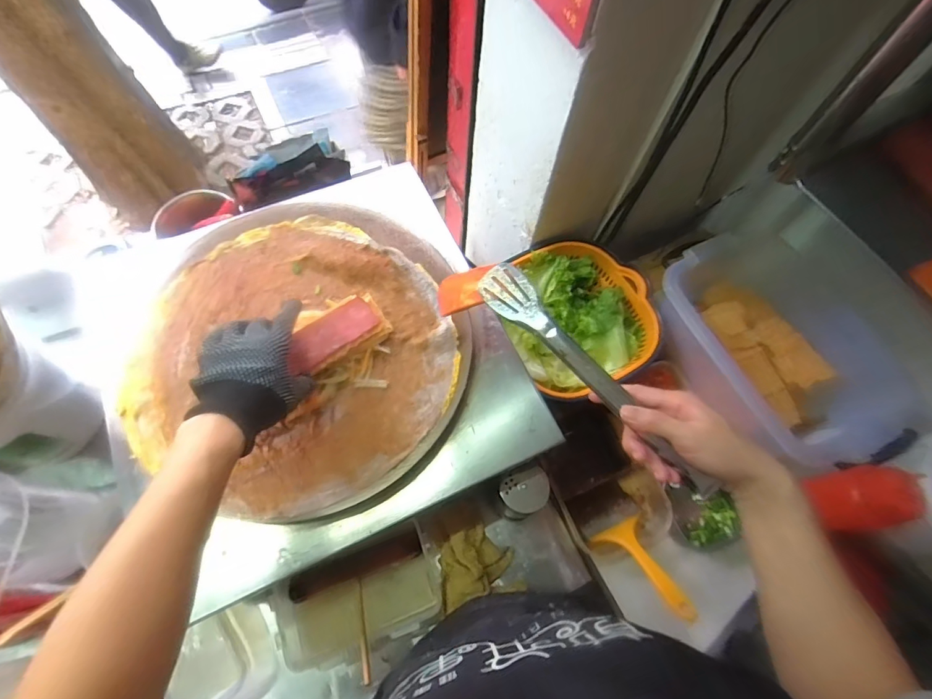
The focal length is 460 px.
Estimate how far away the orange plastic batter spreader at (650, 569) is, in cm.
57.6
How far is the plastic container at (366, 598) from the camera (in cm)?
59.2
